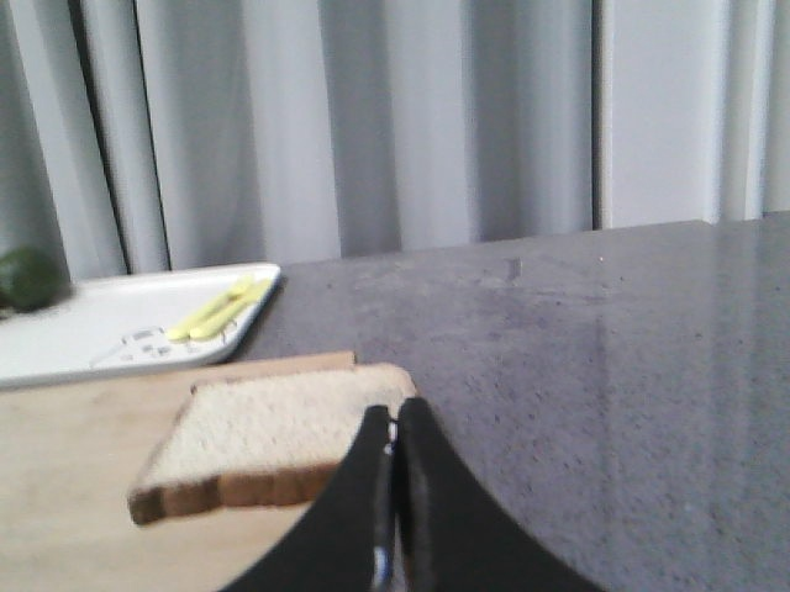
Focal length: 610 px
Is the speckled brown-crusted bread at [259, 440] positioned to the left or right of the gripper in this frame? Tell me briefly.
Easy: left.
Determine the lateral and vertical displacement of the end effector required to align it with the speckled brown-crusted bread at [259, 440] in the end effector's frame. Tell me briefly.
Shift 2.9 in to the left and 4.7 in down.
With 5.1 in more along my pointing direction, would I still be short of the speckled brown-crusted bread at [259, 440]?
yep
